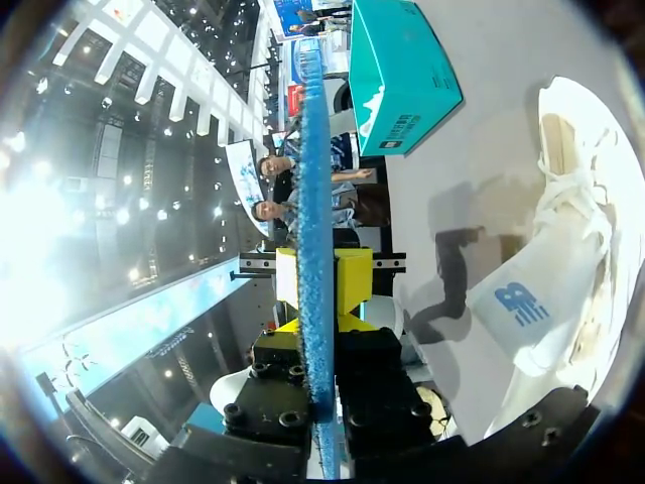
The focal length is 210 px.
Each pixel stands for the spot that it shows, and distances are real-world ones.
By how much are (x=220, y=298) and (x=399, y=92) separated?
22.302 ft

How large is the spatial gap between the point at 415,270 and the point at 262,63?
9.111 m

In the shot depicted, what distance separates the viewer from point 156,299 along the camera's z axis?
359.4 cm

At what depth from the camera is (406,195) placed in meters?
0.648

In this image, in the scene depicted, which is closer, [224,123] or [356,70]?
[356,70]

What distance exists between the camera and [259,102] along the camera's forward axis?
259.50 inches

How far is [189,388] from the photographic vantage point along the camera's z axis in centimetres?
378.6

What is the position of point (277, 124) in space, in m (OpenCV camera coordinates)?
(-1.723, -3.766, 6.654)

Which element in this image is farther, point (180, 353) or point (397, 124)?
point (180, 353)

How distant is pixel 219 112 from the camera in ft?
18.616

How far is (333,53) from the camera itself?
4.202m

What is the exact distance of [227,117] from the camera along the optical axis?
6016mm

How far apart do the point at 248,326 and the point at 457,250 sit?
7156mm

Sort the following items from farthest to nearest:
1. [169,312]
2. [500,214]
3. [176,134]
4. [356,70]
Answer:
1. [176,134]
2. [169,312]
3. [356,70]
4. [500,214]

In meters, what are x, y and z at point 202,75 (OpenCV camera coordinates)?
(-3.941, -4.963, 4.484)

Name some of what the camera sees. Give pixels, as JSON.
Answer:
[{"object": "insole", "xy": [314, 151]}]

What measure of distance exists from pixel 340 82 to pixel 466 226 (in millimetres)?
3002

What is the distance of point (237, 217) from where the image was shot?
22.174 feet
